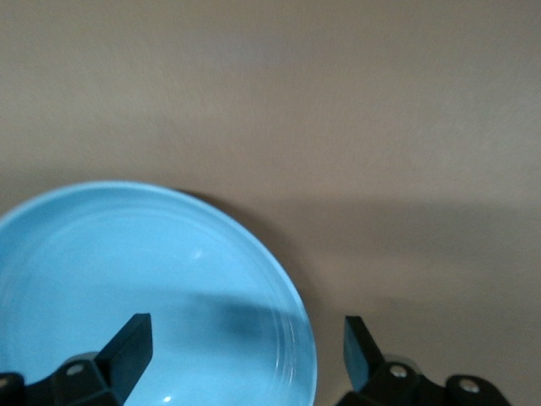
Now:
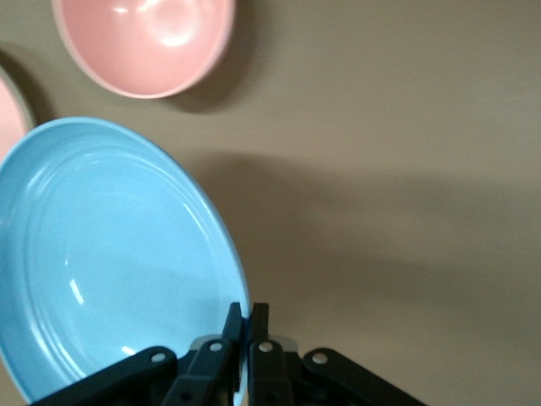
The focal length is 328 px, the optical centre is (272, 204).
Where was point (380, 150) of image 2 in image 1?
[36, 123]
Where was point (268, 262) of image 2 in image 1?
out of view
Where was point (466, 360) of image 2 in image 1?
out of view
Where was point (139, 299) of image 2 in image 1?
out of view
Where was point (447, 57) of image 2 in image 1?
out of view
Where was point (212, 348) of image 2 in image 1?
on the gripper
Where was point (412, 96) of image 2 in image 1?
[68, 37]
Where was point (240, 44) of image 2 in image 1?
out of view
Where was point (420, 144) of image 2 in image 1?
[92, 111]
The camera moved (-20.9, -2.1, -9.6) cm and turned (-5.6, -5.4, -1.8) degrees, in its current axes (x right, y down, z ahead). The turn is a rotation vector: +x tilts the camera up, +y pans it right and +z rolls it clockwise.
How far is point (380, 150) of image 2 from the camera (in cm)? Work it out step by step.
Match in image 1: (36, 123)
Lens distortion: small
Without the rotation = (36, 123) rotated by (5.6, 5.4, 1.8) degrees = (77, 87)
Parallax in x = 77 − 380 = -303 px
Pixels from centre = 77 − 272 = -195 px
Depth = (focal length × move right − pixels from centre × move ahead) / parallax = (328 × (-20.9) − (-195) × (-9.6)) / (-303) = (-6855.2 − 1872) / (-303) = -8727.2 / (-303) = 28.8 cm
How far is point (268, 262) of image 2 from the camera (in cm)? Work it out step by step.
Match in image 1: out of view, so can't triangulate
Estimated depth ≈ 32.4 cm
